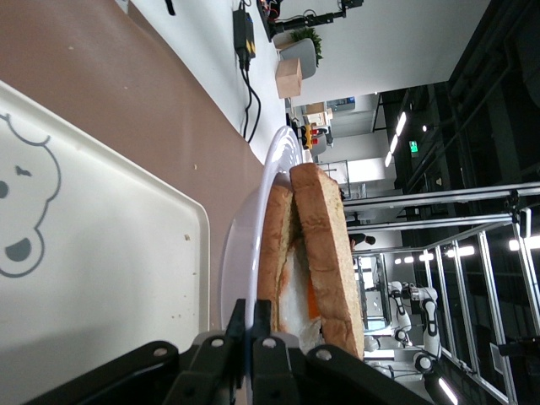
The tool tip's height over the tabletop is 15.1 centimetres.
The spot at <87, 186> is 0.0 centimetres above the tabletop.
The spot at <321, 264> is 18.9 centimetres above the tabletop.
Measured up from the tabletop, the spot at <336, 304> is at 19.4 centimetres.
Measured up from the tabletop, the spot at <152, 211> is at 0.0 centimetres.
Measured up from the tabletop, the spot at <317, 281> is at 18.6 centimetres.
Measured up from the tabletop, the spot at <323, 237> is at 19.1 centimetres.
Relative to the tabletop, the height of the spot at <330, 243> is 19.4 centimetres.
